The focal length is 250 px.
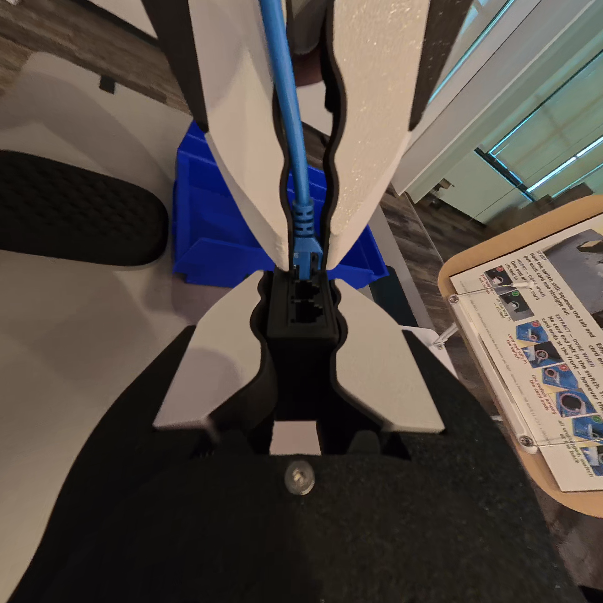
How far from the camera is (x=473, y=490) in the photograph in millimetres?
51

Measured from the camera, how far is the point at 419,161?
3.005 metres

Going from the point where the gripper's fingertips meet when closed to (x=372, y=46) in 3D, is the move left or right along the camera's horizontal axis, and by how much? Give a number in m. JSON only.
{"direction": "right", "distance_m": 0.021}

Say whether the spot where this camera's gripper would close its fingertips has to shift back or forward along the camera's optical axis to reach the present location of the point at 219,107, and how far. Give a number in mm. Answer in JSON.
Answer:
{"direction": "back", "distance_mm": 65}

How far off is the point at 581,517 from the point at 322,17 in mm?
3080

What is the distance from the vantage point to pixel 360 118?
0.262ft

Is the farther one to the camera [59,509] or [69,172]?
[69,172]

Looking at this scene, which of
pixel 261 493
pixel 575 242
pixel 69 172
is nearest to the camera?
pixel 261 493

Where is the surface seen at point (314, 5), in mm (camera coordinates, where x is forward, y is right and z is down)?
(85, 4, -100)

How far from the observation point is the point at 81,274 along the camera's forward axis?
268mm

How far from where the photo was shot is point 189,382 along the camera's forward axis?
71 millimetres

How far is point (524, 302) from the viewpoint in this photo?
13.50 inches

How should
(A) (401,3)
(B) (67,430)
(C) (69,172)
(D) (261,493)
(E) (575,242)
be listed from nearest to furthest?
(D) (261,493) < (A) (401,3) < (B) (67,430) < (C) (69,172) < (E) (575,242)

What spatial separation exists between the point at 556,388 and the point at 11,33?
99.92 inches

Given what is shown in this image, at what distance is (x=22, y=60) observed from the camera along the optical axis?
124.8 cm

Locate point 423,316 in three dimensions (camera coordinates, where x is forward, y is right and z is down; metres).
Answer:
(0.592, 0.285, 0.034)

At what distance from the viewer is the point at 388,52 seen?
73 millimetres

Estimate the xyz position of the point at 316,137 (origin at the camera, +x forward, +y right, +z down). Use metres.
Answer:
(2.745, 0.158, -1.784)

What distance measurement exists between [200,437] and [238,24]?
4.26 inches

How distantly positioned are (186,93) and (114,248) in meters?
0.270

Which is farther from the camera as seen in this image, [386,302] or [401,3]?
[386,302]

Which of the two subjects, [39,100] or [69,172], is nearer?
[69,172]

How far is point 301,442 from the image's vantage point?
303 millimetres

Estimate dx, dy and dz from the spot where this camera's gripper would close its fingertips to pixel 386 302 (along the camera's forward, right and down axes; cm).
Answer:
(39.5, 18.0, 1.2)

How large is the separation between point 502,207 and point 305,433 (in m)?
5.768

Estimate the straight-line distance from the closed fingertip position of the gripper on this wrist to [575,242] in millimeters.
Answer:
406

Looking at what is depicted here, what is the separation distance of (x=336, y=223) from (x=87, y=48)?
8.134 ft
